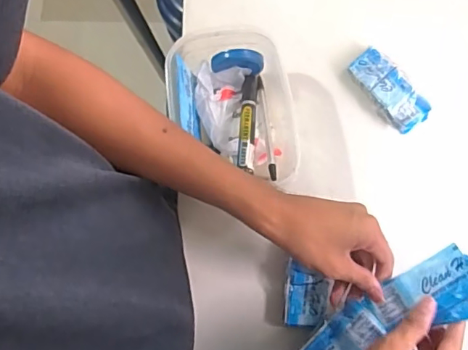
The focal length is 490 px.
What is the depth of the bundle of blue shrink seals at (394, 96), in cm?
54.4
